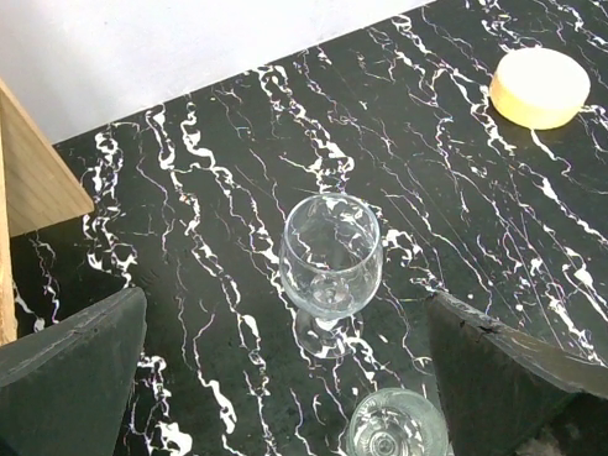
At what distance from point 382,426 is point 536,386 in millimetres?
286

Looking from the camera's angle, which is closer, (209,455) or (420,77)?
(209,455)

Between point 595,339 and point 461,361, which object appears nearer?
point 461,361

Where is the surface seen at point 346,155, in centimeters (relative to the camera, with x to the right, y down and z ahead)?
(5.2, -8.9, 59.7)

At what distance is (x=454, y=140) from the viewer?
60.3cm

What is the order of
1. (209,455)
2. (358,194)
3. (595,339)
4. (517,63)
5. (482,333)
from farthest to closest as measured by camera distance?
1. (517,63)
2. (358,194)
3. (595,339)
4. (209,455)
5. (482,333)

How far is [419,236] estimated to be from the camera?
0.537 metres

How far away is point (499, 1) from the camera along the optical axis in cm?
72.9

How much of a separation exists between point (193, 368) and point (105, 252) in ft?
0.572

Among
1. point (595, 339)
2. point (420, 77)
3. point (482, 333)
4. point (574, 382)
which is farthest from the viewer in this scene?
point (420, 77)

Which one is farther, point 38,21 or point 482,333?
point 38,21

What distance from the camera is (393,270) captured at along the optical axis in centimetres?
51.9

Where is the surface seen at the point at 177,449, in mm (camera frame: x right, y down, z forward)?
(-117, 205, 435)

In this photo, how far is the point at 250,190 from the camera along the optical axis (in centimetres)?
57.5

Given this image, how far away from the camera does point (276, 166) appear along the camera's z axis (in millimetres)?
591

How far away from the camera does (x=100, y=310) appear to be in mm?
118

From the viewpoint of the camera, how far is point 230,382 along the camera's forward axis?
46.4 cm

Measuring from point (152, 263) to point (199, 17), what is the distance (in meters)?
0.299

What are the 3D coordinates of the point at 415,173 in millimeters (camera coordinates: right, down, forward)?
(133, -64, 580)

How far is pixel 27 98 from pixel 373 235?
0.461 meters

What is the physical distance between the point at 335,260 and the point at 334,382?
168mm

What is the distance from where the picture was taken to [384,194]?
1.860ft

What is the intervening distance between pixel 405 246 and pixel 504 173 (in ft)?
0.518
